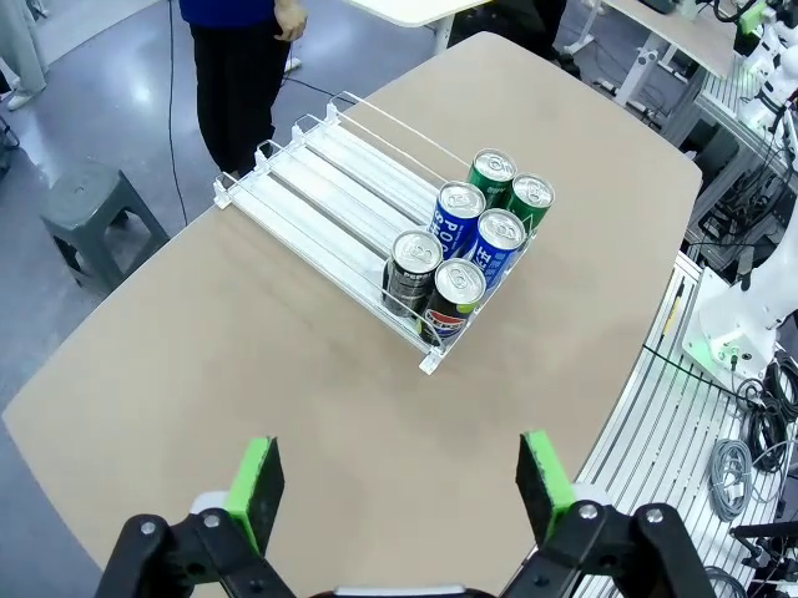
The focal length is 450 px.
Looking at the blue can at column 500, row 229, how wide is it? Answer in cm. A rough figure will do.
Just about 4 centimeters.
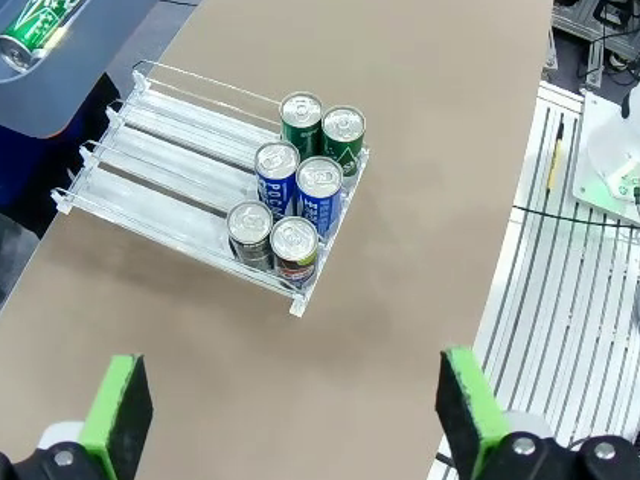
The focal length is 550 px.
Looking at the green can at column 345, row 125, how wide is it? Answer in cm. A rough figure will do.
Just about 4 centimeters.
